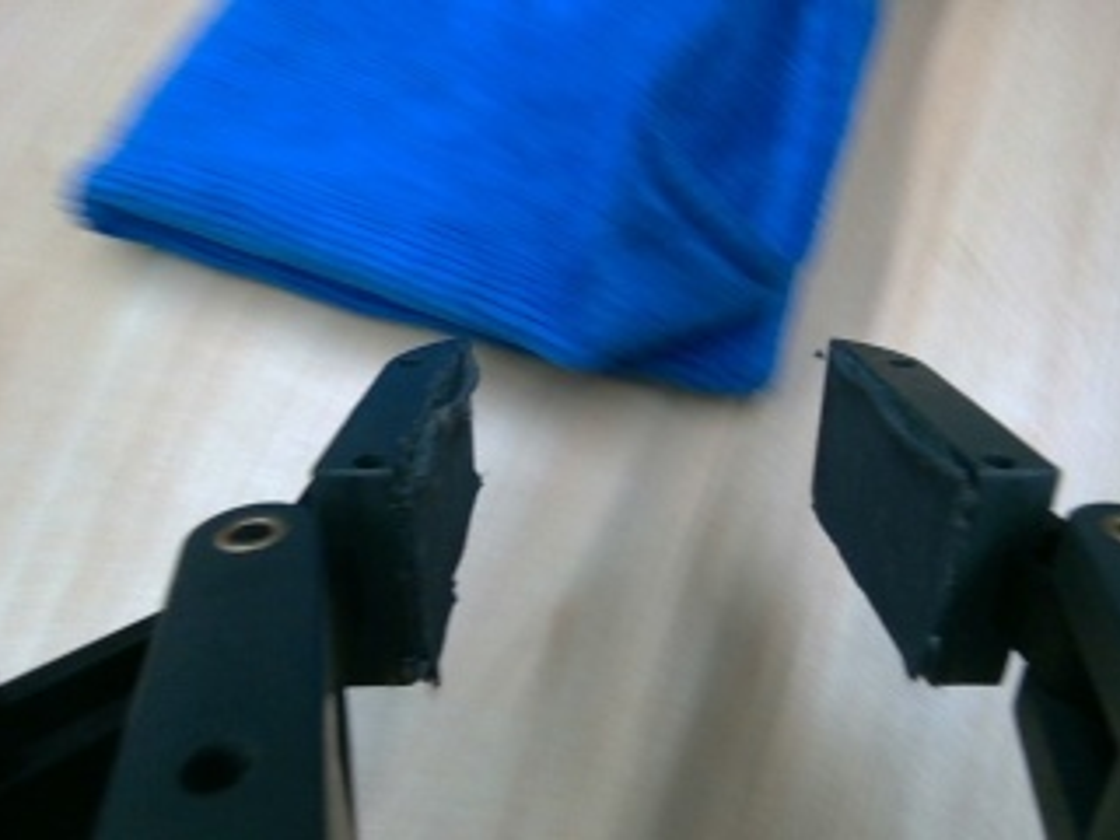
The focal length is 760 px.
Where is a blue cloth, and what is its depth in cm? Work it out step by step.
Pixel: (519, 173)
Edges: (82, 196), (820, 196)
Size in pixels = 820 - 82 = 738 px
True size ≈ 15.1 cm
Distance from the camera = focal length · true size / size in pixels = 760 · 15.1 / 738 = 15.6 cm
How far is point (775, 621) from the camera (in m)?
0.125
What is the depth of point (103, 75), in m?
0.193
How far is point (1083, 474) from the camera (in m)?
0.130
